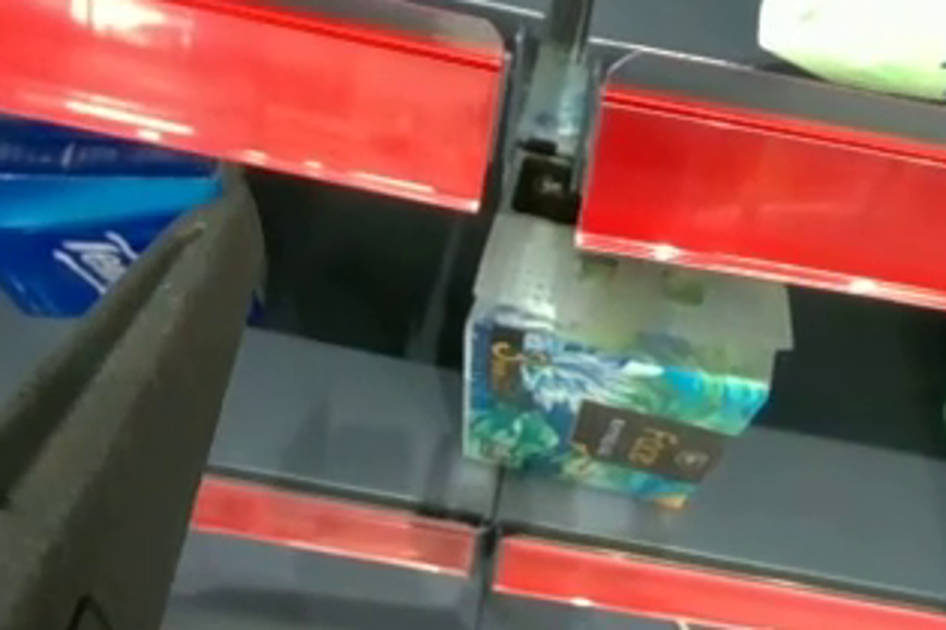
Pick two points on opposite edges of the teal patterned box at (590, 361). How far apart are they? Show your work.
Actual size: about 13.5 cm
Opposite edges: (469, 328), (759, 408)
Size in the image = sqrt((759 - 469)^2 + (408 - 328)^2) = 301 px
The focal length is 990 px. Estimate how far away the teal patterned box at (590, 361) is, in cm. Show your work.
Depth = focal length * actual size / size in the image = 990 * 13.5 / 301 = 44.4 cm
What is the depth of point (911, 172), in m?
0.224
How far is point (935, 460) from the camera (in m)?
0.622
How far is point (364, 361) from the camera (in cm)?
61.7
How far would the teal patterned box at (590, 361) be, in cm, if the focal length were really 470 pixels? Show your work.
Depth = focal length * actual size / size in the image = 470 * 13.5 / 301 = 21.1 cm
